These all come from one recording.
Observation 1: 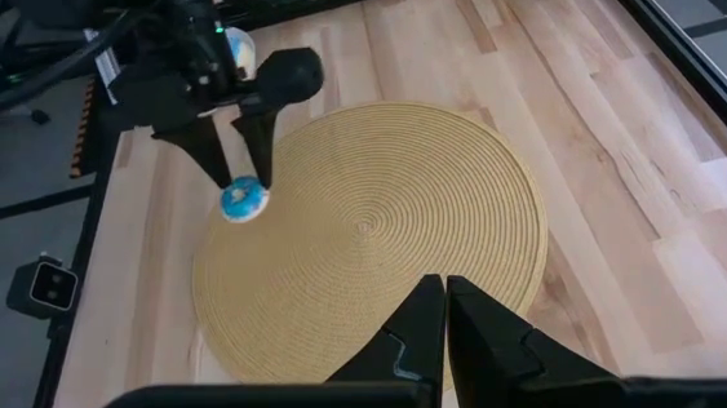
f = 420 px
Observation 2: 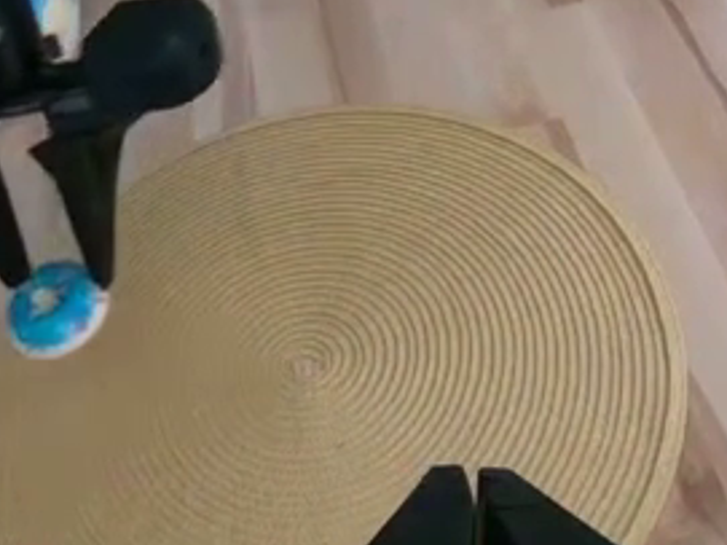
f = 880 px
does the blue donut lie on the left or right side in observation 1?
left

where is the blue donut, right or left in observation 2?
left

